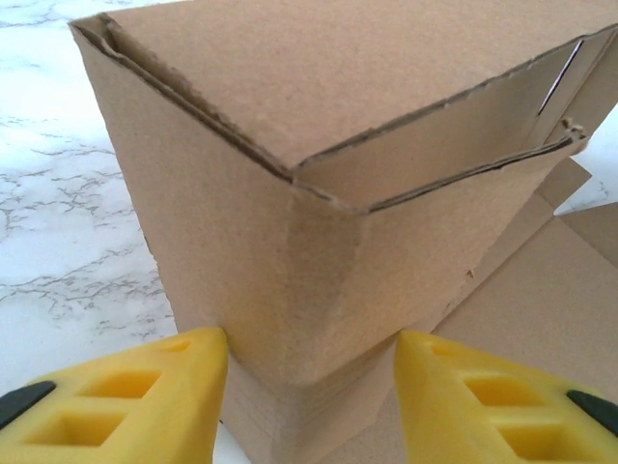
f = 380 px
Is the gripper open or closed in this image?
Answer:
Partly open
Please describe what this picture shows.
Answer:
The picture shows two yellow gripper fingers positioned at either side of the corner of a brown cardboard box, with more cardboard and a white marbled surface nearby.
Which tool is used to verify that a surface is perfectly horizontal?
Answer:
A spirit level
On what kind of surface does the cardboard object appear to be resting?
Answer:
The cardboard object appears to be resting on a white surface with grey marbled veining.
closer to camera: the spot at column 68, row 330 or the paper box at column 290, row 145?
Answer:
The paper box at column 290, row 145.
